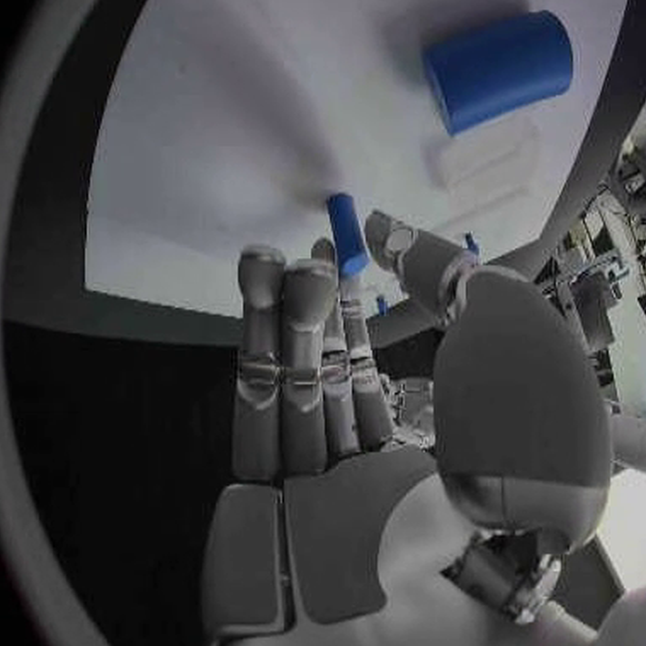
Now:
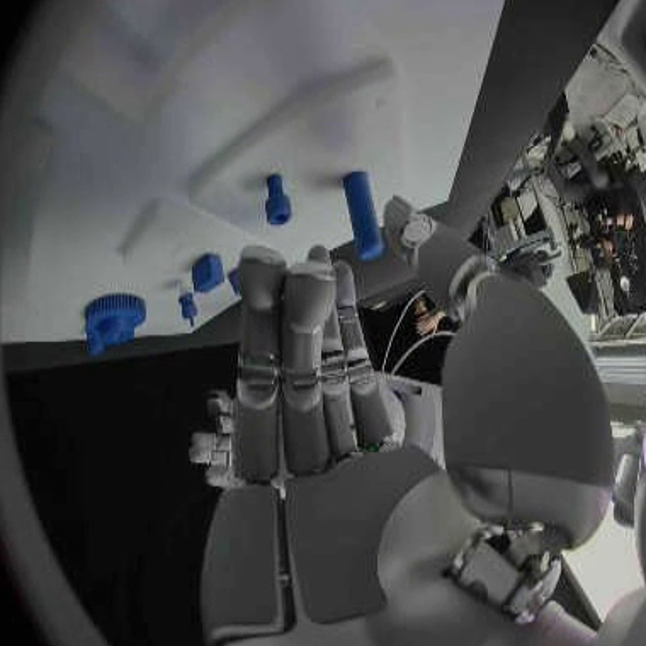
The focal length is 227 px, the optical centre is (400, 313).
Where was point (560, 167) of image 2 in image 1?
[623, 182]
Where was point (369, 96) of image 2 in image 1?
[515, 198]
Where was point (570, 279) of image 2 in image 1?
[641, 299]
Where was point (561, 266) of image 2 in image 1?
[630, 285]
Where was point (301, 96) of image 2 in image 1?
[492, 200]
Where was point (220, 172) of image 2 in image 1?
[445, 228]
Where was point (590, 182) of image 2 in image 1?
out of view
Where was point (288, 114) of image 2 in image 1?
[484, 207]
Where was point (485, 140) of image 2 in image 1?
[561, 204]
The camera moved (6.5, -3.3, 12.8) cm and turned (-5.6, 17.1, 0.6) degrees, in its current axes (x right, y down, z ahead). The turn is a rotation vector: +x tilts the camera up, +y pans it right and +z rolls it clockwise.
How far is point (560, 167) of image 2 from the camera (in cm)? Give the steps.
In image 1: (623, 182)
Lens distortion: too large to triangulate
Depth ~ 170.5 cm
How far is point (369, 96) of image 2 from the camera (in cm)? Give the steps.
In image 1: (515, 198)
Lens distortion: too large to triangulate
Depth ~ 8.4 cm
